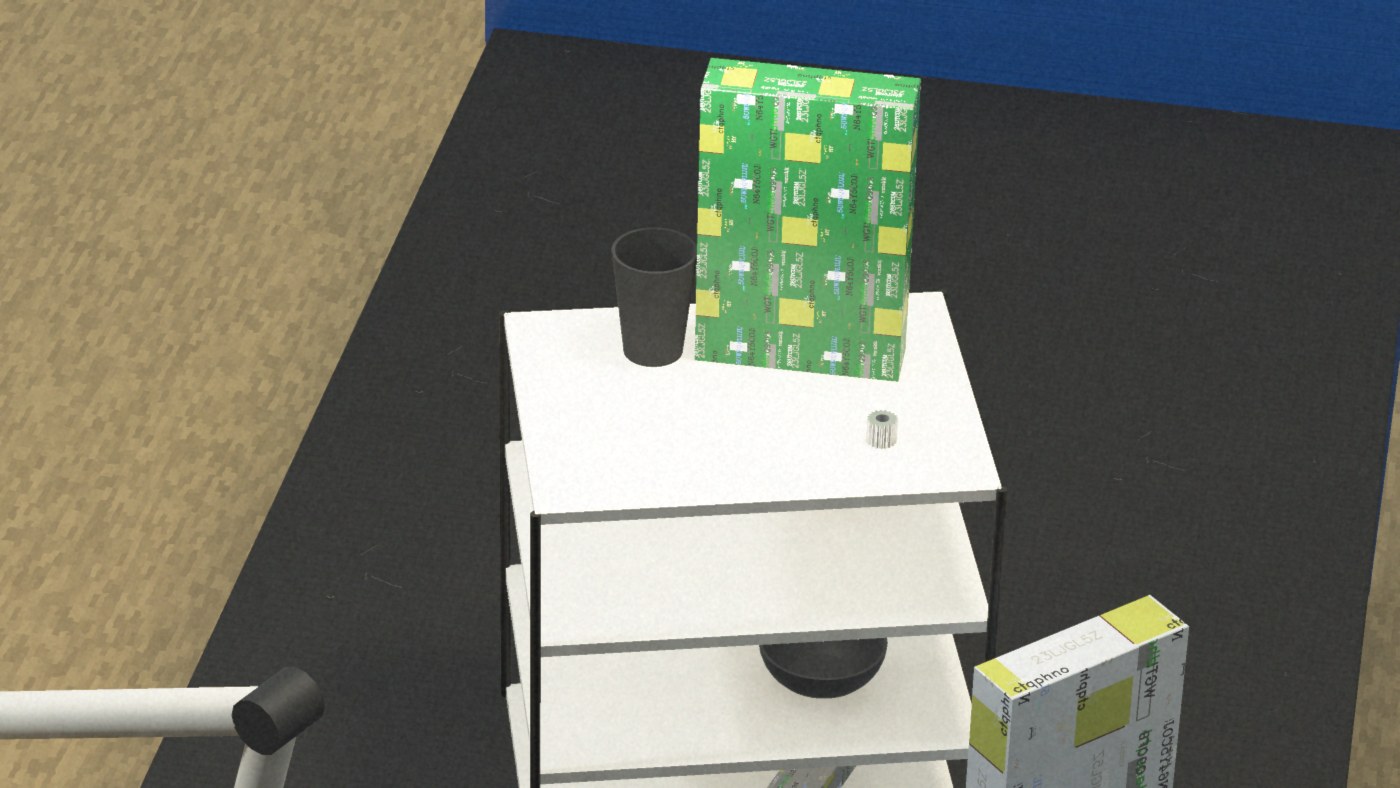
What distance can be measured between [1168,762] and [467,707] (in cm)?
69.7

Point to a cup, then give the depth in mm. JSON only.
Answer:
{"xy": [654, 293], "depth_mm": 3935}

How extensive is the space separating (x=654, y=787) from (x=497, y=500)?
19.61 inches

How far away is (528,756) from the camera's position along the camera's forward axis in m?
4.205

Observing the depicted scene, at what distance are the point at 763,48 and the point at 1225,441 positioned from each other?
2.998 feet

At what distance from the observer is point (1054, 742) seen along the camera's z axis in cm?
389.8

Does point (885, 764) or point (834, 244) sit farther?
point (885, 764)

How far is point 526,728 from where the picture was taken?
4240 mm

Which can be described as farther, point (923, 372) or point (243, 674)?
point (243, 674)

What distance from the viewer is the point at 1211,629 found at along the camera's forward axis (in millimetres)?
4410

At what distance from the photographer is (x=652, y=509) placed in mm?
3814

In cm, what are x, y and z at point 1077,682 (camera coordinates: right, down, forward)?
(32.5, 24.9, 387.6)

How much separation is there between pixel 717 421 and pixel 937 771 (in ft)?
1.565

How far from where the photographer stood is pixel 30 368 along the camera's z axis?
233.81 inches

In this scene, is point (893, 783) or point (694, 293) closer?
point (893, 783)

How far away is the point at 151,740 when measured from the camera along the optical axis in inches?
208.50

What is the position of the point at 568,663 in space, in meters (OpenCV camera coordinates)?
(-0.120, 0.245, 4.093)

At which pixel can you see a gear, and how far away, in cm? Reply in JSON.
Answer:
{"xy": [882, 429], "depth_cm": 387.9}

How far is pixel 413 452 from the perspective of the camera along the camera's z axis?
4.633 m
